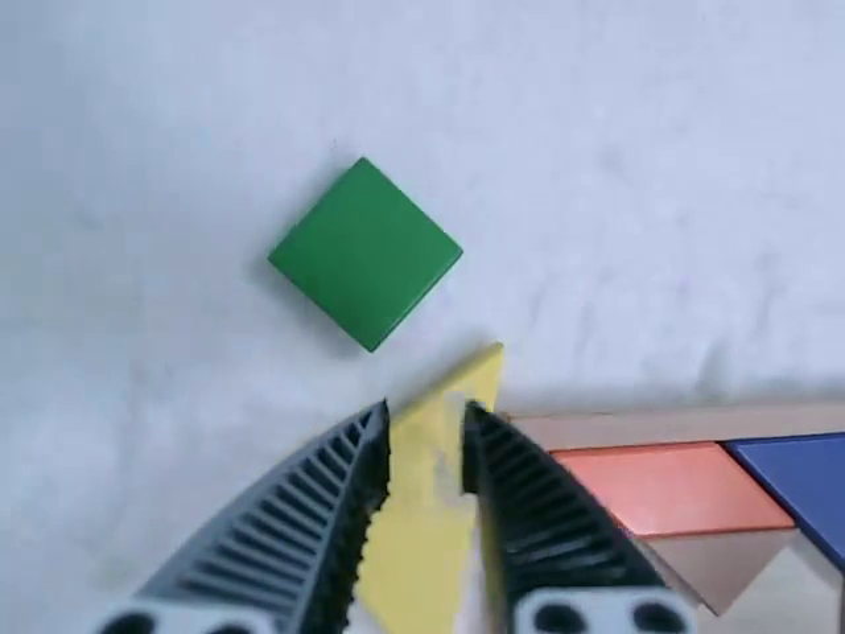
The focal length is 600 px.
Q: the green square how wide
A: It's about 3.5 cm across.
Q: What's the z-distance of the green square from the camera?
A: Somewhere near 14.6 cm.
